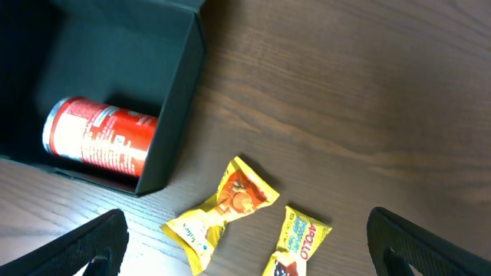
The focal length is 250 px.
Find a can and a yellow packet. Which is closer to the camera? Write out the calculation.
Can: pixel (97, 133), depth ≈ 23.0 cm
Yellow packet: pixel (244, 195), depth ≈ 26.3 cm
Comparison: 23.0 < 26.3
Answer: can
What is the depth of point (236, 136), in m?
0.31
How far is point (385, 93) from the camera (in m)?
0.32
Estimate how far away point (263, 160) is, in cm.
30.3
